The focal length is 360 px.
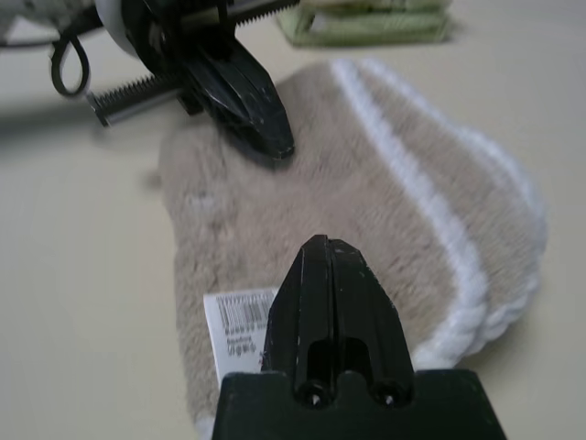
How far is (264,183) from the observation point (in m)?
0.180

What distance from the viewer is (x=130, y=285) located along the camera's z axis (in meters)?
0.151

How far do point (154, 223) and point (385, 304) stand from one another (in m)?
0.124

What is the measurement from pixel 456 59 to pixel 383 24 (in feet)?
0.261

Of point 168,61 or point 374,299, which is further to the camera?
point 168,61

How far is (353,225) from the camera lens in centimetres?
15.9

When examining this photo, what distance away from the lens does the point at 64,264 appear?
0.158 meters

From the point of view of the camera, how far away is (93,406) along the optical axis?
0.119 m

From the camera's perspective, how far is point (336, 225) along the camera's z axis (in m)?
0.160

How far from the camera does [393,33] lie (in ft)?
1.143

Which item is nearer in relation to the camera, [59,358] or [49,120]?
[59,358]

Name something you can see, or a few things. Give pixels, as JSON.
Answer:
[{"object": "white barcode-printed tag", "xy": [240, 323]}]

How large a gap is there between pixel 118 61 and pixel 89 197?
0.543 feet

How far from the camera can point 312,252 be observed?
112 mm

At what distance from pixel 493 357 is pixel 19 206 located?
225 mm

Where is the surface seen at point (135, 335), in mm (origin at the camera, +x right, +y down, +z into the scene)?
(-58, 43, 136)

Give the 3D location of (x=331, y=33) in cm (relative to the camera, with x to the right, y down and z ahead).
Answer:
(4.1, -17.8, 34.2)

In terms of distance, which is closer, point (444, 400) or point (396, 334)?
point (444, 400)
